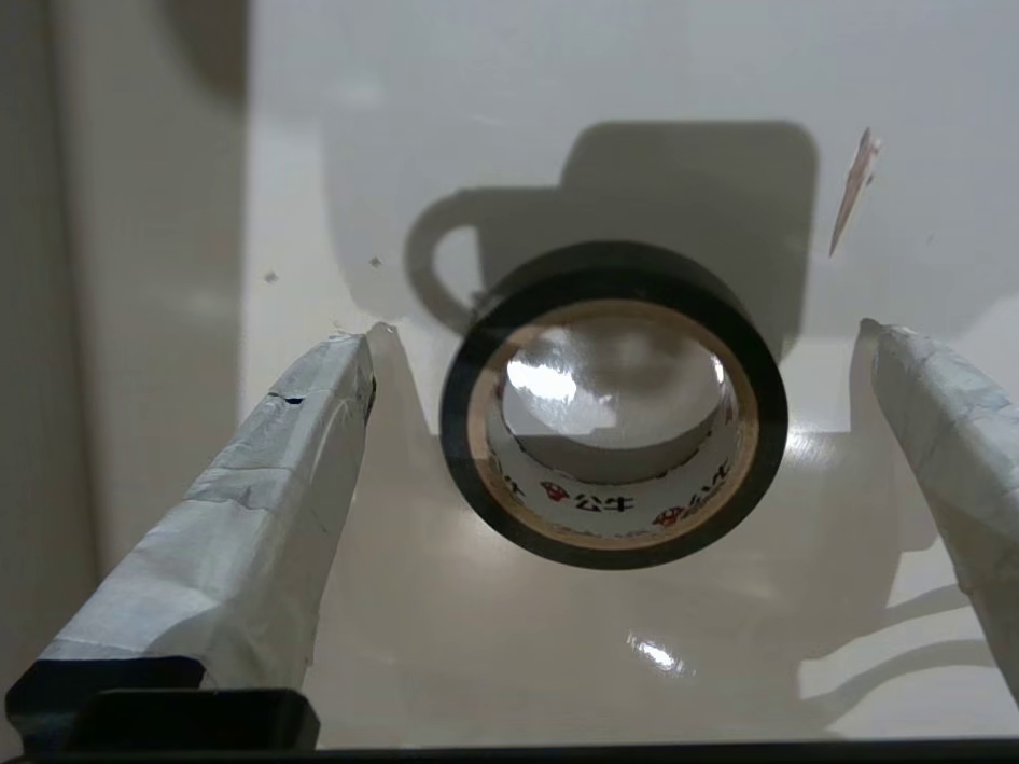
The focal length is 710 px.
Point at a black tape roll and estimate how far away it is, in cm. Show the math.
Location: (591, 525)
Edges: (467, 334), (768, 485)
Size in the image = sqrt((768 - 467)^2 + (485 - 334)^2) = 337 px
Real size: about 6.7 cm
Distance from the camera = focal length * real size / size in the image = 710 * 6.7 / 337 = 14.1 cm
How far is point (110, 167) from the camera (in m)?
0.127
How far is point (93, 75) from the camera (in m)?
0.120
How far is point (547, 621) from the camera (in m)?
0.180
